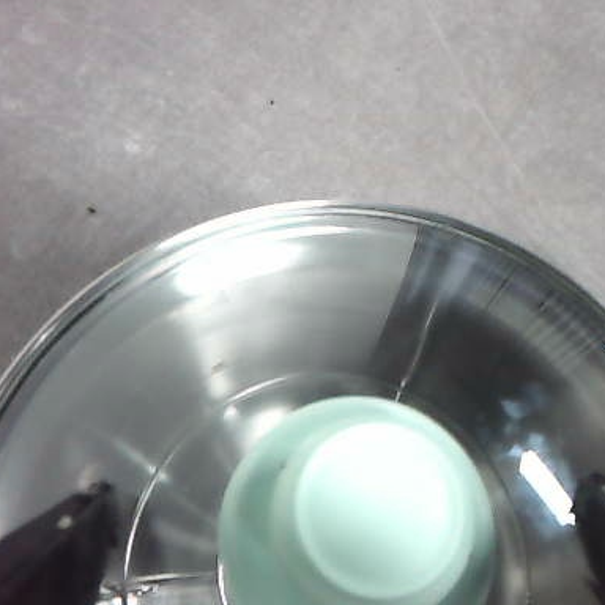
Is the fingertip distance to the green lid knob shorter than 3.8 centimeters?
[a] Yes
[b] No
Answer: a
